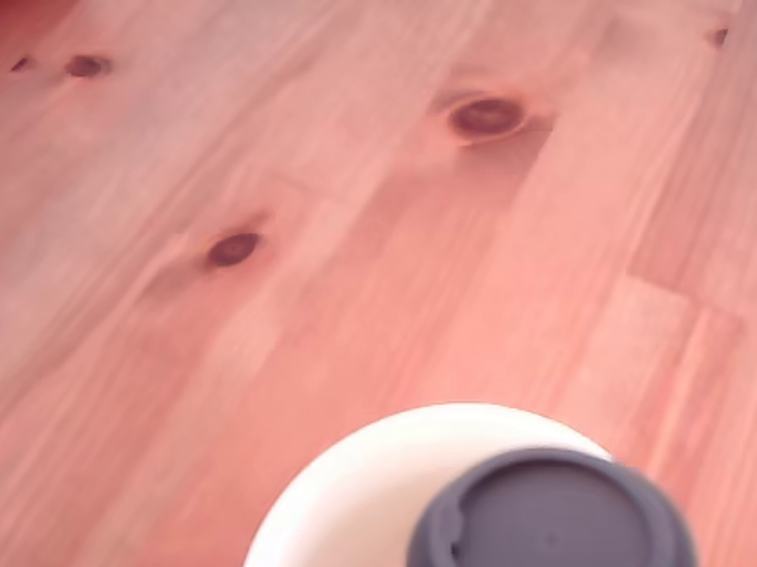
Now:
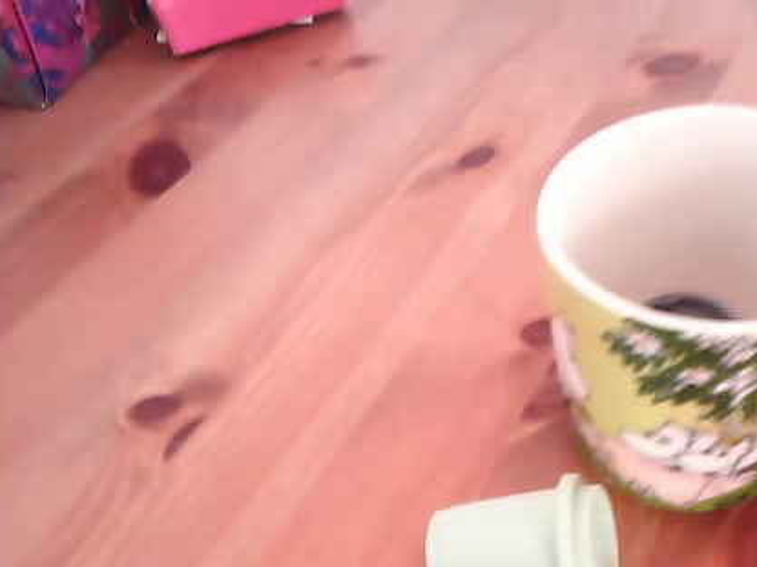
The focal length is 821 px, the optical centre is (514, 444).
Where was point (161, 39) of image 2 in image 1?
out of view
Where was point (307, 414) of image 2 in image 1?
out of view
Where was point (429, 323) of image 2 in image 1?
[156, 524]
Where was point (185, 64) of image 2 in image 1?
out of view
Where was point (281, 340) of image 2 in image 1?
out of view
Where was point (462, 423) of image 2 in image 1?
out of view
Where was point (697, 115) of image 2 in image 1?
[464, 418]
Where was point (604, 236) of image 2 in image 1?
[348, 546]
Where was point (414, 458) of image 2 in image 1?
out of view
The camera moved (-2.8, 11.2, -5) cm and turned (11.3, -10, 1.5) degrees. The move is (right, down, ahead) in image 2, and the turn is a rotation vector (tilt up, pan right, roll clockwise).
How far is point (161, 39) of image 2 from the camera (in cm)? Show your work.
Same point in image 1: out of view, so can't triangulate
Estimated depth ≈ 41.4 cm
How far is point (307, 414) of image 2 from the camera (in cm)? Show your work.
Same point in image 1: out of view, so can't triangulate
Estimated depth ≈ 26.2 cm
